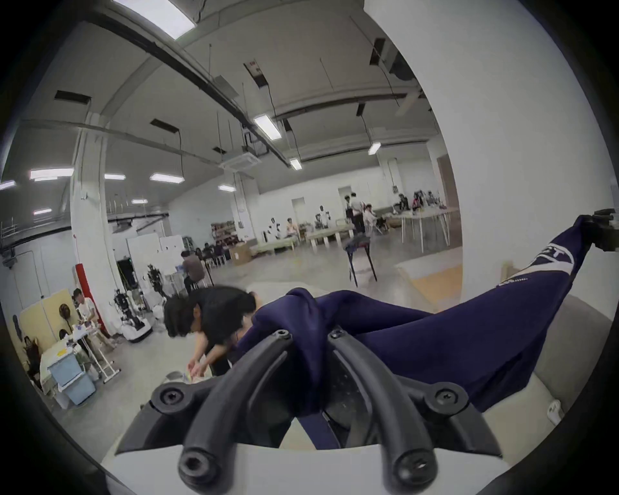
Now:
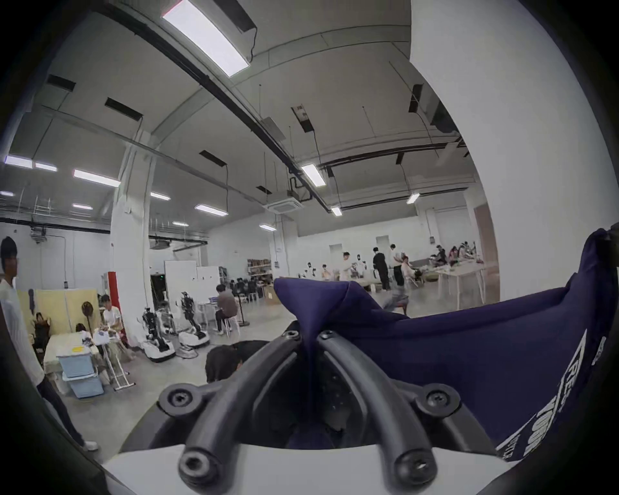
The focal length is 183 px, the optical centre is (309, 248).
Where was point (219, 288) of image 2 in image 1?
[183, 254]
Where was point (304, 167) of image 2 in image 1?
[257, 120]
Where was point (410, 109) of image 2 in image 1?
[371, 61]
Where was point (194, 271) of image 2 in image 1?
[157, 243]
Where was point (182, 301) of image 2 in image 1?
[149, 274]
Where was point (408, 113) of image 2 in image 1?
[369, 66]
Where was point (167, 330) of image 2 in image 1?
[139, 307]
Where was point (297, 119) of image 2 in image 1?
[250, 75]
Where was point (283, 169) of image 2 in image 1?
[237, 125]
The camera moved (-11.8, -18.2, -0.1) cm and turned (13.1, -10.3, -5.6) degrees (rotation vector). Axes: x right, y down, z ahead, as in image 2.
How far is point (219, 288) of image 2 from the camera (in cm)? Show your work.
Match in image 1: (183, 254)
Lens distortion: too large to triangulate
Depth by eye ≈ 406.5 cm
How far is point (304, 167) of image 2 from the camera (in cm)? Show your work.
Match in image 1: (257, 120)
Lens distortion: too large to triangulate
Depth by eye ≈ 371.3 cm
